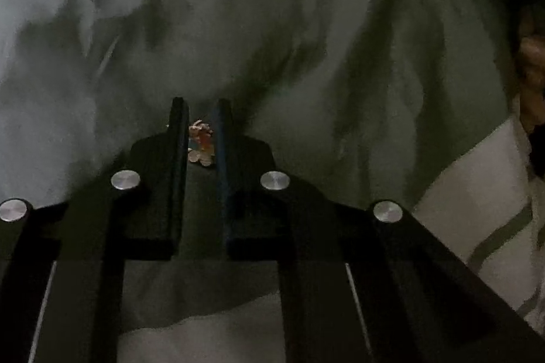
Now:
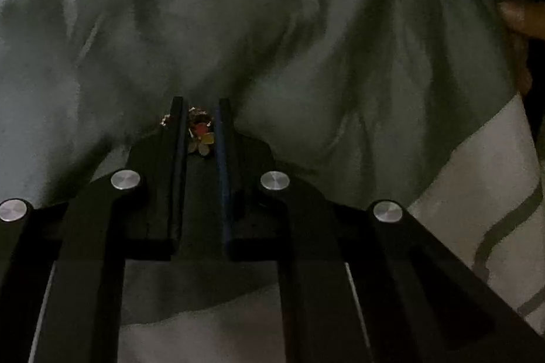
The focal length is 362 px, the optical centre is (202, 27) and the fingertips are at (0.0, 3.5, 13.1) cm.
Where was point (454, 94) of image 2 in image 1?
[448, 116]
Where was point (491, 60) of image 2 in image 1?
[489, 83]
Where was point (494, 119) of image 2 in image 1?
[488, 138]
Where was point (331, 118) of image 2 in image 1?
[332, 137]
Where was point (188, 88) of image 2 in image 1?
[198, 102]
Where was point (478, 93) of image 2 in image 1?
[475, 114]
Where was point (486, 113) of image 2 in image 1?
[481, 133]
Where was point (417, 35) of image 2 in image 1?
[413, 61]
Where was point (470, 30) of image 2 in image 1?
[471, 55]
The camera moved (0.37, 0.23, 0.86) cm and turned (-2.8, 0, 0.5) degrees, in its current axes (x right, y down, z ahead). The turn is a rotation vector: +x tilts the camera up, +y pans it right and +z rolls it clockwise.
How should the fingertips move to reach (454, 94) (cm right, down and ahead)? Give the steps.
Same point in image 1: (448, 116)
Lens distortion: too large to triangulate
Depth by eye ≈ 13.3 cm
Right of the camera ≈ 11.4 cm
Down from the camera ≈ 3.0 cm
From the fingertips = (right, down, depth) - fingertips = (11.4, 3.0, 13.3) - (0.0, 3.5, 13.1) = (11.4, -0.5, 0.2) cm
Would closing now pinch that exact spot? no
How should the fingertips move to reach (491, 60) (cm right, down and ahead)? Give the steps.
Same point in image 1: (489, 83)
Lens distortion: too large to triangulate
Depth by eye ≈ 13.7 cm
Right of the camera ≈ 14.3 cm
Down from the camera ≈ 1.6 cm
From the fingertips = (right, down, depth) - fingertips = (14.3, 1.6, 13.7) - (0.0, 3.5, 13.1) = (14.3, -1.9, 0.6) cm
Would closing now pinch that exact spot? no
